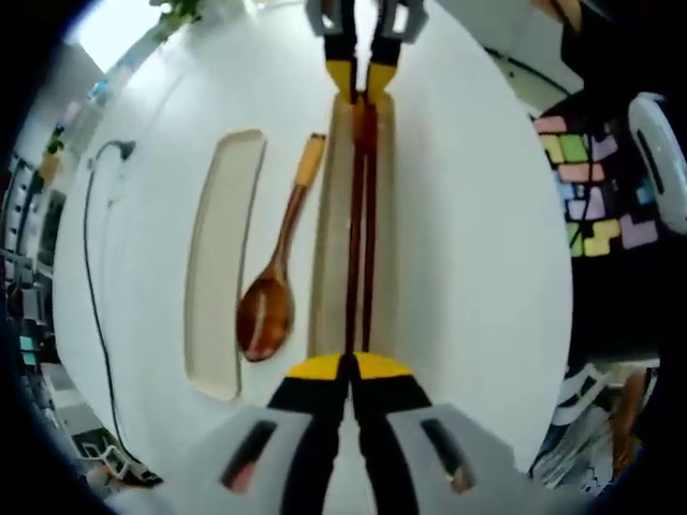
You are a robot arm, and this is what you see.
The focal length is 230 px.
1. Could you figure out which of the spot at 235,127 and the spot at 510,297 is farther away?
The spot at 235,127 is more distant.
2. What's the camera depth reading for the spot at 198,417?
I'd say 13.4 cm.
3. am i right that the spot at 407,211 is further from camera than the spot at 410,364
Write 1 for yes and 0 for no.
1
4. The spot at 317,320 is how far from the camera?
It's about 15.1 cm away.
